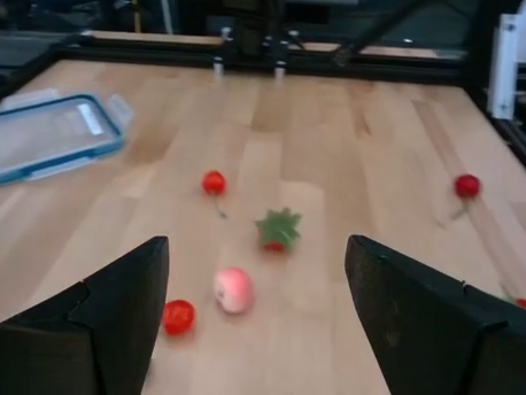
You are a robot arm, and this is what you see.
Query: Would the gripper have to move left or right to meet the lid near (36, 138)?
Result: left
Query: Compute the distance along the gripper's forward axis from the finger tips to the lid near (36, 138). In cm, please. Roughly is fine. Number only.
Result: 37
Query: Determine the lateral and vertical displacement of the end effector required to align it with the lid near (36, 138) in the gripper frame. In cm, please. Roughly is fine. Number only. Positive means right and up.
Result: [-24, -4]
